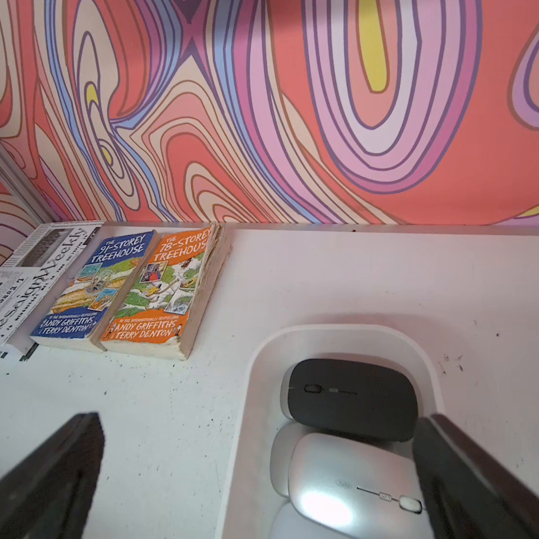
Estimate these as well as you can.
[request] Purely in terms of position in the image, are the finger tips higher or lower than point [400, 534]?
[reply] higher
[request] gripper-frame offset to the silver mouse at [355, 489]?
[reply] 0.067 meters to the right, 0.169 meters down, 0.079 meters forward
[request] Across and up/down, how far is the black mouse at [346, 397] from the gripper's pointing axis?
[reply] 0.069 meters to the right, 0.147 meters down
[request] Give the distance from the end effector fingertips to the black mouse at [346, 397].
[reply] 0.212 meters
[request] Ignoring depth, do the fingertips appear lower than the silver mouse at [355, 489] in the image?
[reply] no
